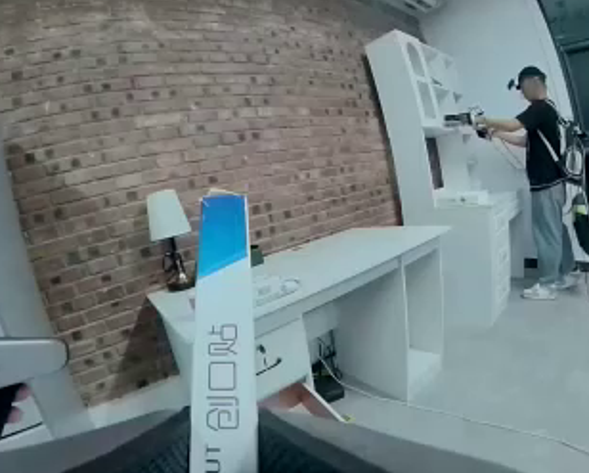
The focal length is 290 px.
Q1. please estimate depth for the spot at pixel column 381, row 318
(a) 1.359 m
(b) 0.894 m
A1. (a)

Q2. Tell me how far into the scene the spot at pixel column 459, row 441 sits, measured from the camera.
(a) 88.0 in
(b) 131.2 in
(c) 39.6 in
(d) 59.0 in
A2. (c)

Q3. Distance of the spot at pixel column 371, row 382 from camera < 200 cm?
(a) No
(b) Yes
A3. (b)

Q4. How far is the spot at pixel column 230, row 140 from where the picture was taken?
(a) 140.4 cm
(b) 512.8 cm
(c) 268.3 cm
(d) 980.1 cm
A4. (a)

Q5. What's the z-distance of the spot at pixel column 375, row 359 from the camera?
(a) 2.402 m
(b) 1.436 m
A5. (b)

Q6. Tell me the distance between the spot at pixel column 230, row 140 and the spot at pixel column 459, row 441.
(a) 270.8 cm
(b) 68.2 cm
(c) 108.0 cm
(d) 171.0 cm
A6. (d)

